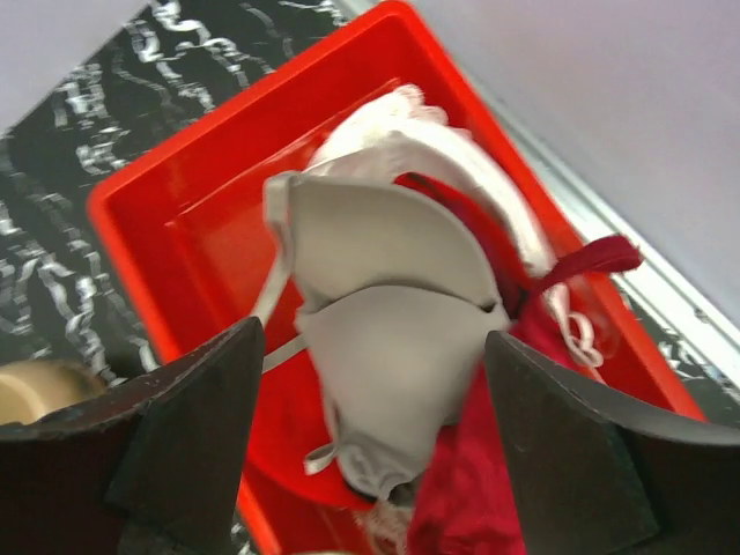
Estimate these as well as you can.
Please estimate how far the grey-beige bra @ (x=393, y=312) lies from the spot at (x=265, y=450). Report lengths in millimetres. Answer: Taking depth into account, the grey-beige bra @ (x=393, y=312) and the spot at (x=265, y=450) are 146 mm apart.
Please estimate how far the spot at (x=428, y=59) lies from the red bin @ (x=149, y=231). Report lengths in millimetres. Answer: Taking depth into account, the spot at (x=428, y=59) and the red bin @ (x=149, y=231) are 265 mm apart.
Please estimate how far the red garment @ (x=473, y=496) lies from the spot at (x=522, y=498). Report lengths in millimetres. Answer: Taking depth into account, the red garment @ (x=473, y=496) and the spot at (x=522, y=498) are 166 mm apart.
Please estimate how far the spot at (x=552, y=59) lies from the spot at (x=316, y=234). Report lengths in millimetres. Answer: Taking depth into account, the spot at (x=552, y=59) and the spot at (x=316, y=234) are 221 mm apart.
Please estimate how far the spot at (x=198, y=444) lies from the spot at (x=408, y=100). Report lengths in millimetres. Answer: Taking depth into account, the spot at (x=198, y=444) and the spot at (x=408, y=100) are 277 mm apart.
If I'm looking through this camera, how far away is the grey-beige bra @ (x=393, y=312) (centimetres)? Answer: Looking through the camera, the grey-beige bra @ (x=393, y=312) is about 27.8 cm away.
